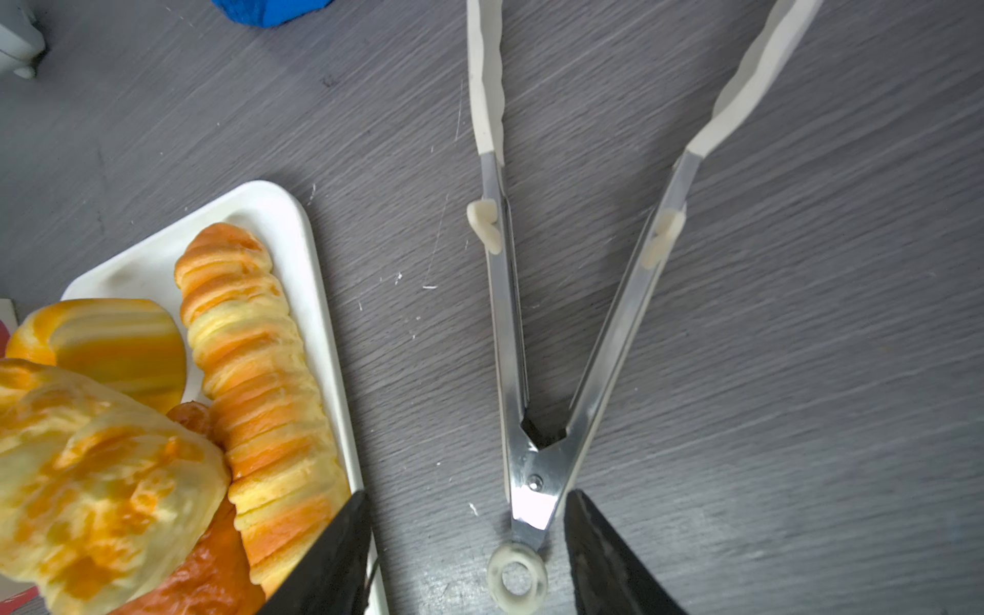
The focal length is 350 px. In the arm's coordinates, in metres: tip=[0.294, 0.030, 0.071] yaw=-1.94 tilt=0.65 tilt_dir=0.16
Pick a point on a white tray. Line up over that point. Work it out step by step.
White tray: pixel (261, 208)
Going straight down, the gripper lands at: (507, 456)
Gap right in the image ≈ -0.143 m
Gap up in the image ≈ 0.114 m
Image right, in the arm's axes = (cos(yaw), sin(yaw)) = (cos(-1.94), sin(-1.94)) = (-0.361, -0.933)
Image up, in the arm's axes = (-sin(yaw), cos(yaw)) = (0.933, -0.361)
Move = gap right * image right + gap up * image up = -0.143 * (-0.361, -0.933) + 0.114 * (0.933, -0.361) = (0.158, 0.092) m
Goal = tip + move = (0.294, 0.030) + (0.158, 0.092) = (0.452, 0.122) m
Distance to move = sqrt(0.158^2 + 0.092^2) = 0.183 m
Lined up before the move (within 0.02 m)? 0.183 >= 0.02, so no
